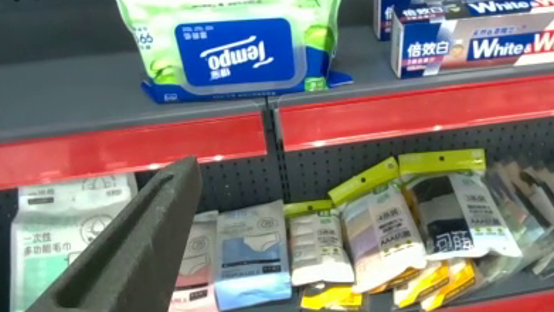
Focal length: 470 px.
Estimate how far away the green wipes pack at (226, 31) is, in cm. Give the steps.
Actual size ≈ 17.1 cm
Opposite edges: (133, 35), (336, 27)
Size in pixels = √((336 - 133)² + (35 - 27)²) = 203 px
Distance = focal length · actual size / size in pixels = 470 · 17.1 / 203 = 39.6 cm
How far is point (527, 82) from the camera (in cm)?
45.1
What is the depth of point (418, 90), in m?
0.443
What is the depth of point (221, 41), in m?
0.398
